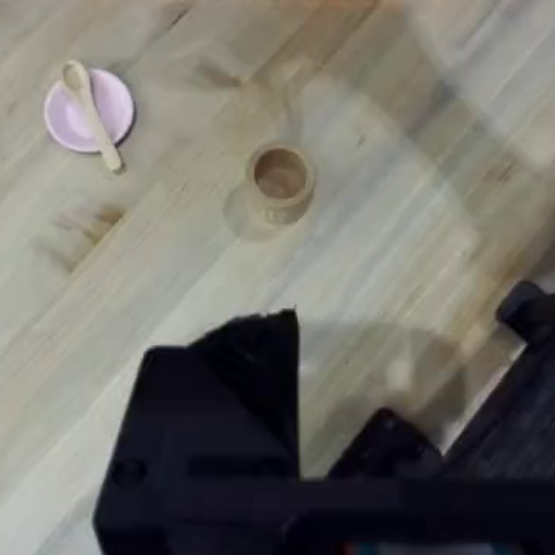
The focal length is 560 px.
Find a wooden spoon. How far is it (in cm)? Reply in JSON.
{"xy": [76, 77], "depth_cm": 51.2}
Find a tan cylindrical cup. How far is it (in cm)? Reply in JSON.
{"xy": [281, 170], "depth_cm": 48.4}
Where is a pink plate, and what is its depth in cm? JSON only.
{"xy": [113, 99], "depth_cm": 51.5}
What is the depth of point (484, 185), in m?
0.529
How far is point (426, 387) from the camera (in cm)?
50.1
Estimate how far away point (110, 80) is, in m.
0.514
